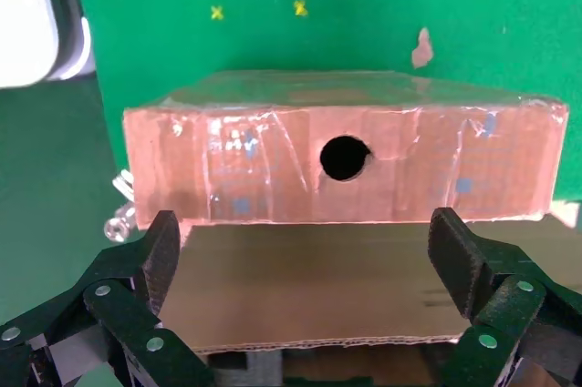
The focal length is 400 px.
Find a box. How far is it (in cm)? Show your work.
Position in the image: (265, 146)
Edges: (127, 151), (561, 141)
Apparent size = sqrt((561 - 127)^2 + (151 - 141)^2) = 434 px
Real size ≈ 17.5 cm
Distance from the camera = focal length * real size / apparent size = 400 * 17.5 / 434 = 16.1 cm
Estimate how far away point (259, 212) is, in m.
0.169
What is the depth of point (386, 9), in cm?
34.7
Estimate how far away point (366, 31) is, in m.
0.355
